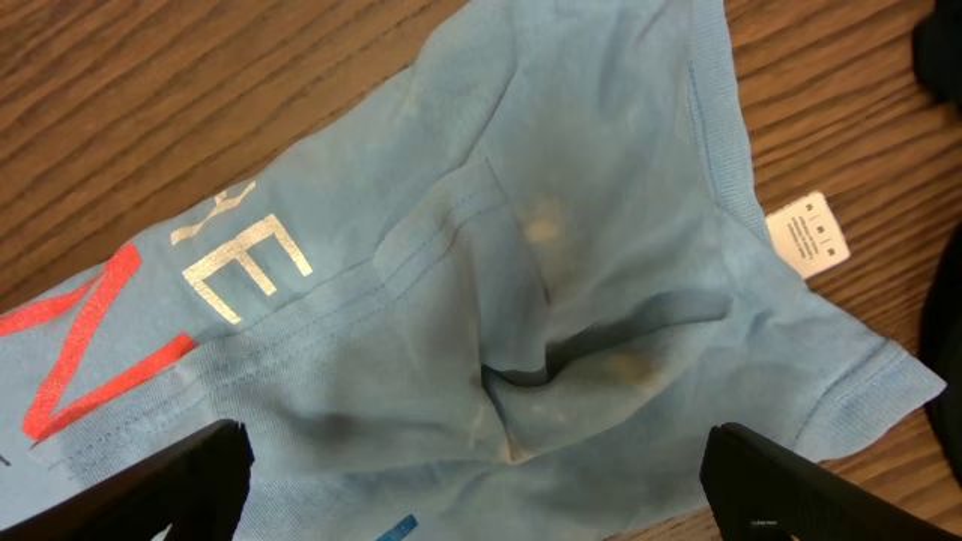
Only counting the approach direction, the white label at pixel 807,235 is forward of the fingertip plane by 3.5 in.
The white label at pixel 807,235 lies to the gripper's right.
